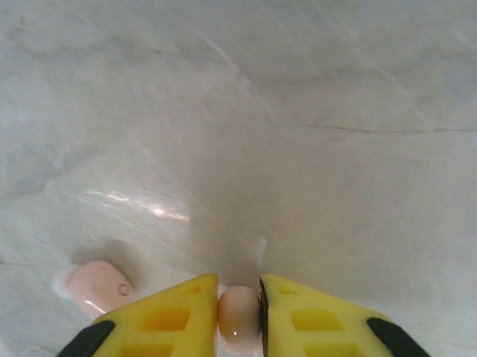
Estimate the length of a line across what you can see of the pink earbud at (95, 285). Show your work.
Physical size ≈ 1.9 cm
Endpoints: (68, 298), (122, 274)
Apparent size = √((122 - 68)² + (298 - 274)²) = 59 px
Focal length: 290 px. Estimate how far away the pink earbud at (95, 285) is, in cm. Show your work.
Distance = focal length × physical size / apparent size = 290 × 1.9 / 59 = 9.3 cm
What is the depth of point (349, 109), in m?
0.07
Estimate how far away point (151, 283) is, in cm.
10.4
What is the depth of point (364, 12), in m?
0.06
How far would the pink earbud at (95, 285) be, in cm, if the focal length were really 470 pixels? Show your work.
Distance = focal length × physical size / apparent size = 470 × 1.9 / 59 = 15.1 cm
